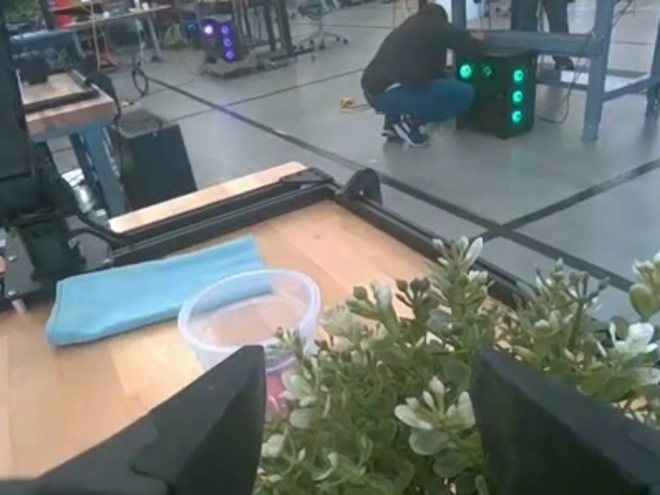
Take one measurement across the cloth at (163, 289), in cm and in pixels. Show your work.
Actual size: about 22.8 cm
Edge pixels: (50, 316), (265, 266)
Size in the image = sqrt((265 - 50)^2 + (316 - 266)^2) = 221 px
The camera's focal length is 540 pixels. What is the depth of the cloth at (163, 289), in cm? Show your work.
Distance = focal length * actual size / size in the image = 540 * 22.8 / 221 = 55.7 cm
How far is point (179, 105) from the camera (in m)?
4.66
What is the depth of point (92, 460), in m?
0.06
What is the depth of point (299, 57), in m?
5.14
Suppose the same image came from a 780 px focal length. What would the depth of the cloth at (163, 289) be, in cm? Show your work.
Distance = focal length * actual size / size in the image = 780 * 22.8 / 221 = 80.5 cm
